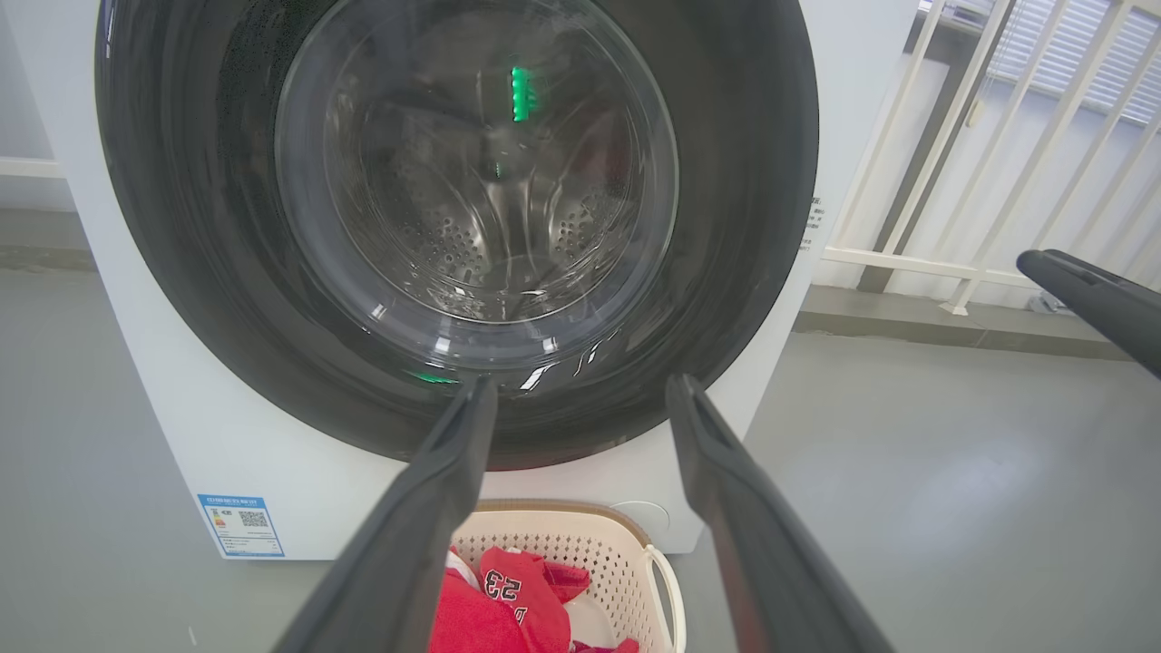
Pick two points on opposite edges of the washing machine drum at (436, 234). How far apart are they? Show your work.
Actual span ≈ 48.8 cm
Edges: (132, 234), (801, 234)
Span in the image = 801 - 132 = 669 px
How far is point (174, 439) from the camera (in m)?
0.417
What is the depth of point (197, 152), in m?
0.283
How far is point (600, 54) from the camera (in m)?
0.307
